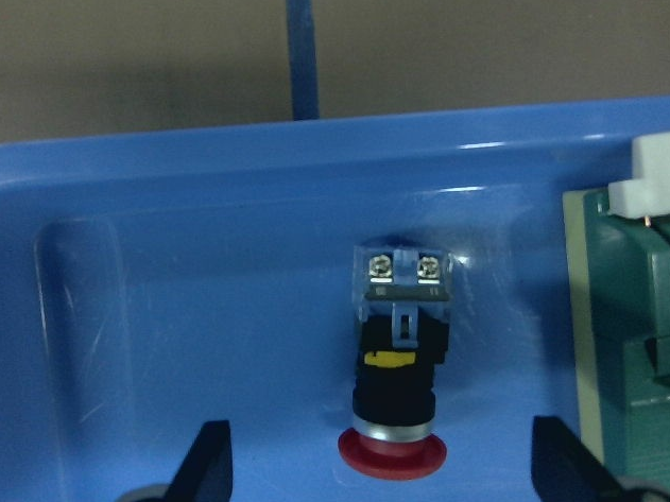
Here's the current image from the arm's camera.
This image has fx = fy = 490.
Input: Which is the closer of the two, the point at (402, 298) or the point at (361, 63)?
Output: The point at (402, 298) sits closer.
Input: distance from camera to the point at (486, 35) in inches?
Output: It's about 7.5 inches away.
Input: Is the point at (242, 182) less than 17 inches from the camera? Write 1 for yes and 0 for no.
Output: 1
